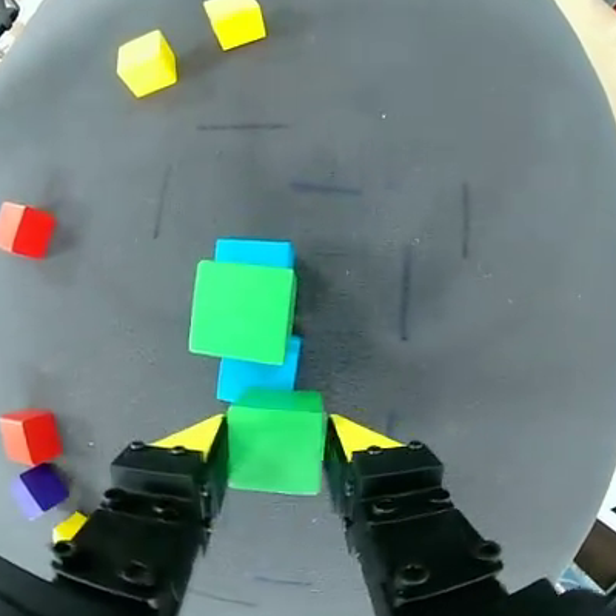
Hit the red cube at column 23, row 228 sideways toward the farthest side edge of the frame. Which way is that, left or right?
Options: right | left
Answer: right
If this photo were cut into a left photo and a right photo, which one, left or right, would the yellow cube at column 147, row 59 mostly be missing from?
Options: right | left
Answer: right
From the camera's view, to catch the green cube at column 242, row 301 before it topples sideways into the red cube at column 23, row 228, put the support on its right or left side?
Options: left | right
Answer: left
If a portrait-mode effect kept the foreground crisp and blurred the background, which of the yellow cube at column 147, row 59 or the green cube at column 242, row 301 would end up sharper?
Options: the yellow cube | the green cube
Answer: the green cube
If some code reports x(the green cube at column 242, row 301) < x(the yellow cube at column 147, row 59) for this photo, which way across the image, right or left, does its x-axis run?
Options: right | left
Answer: left
